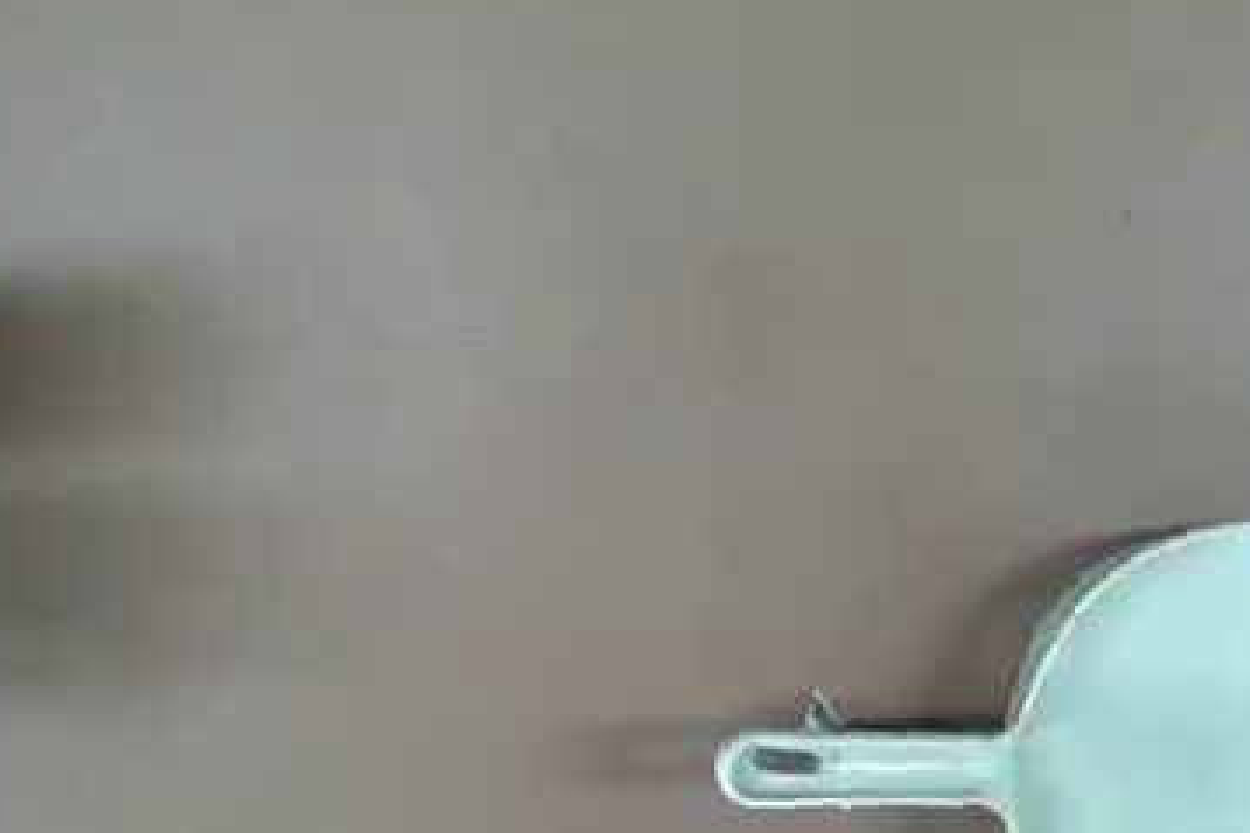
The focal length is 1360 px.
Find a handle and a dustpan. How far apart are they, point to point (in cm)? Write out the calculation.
Handle: pixel (765, 768), depth ≈ 62.2 cm
Dustpan: pixel (1160, 764), depth ≈ 62.9 cm
Offset in the image plane ≈ 18.4 cm
Depth offset = 62.9 - 62.2 = 0.7 cm
Straight-line distance = √(offset in the image plane² + depth offset²) = √(18.4² + 0.7²) = 18.4 cm
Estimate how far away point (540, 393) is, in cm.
62.0
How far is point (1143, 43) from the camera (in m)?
0.589
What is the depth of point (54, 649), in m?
0.645
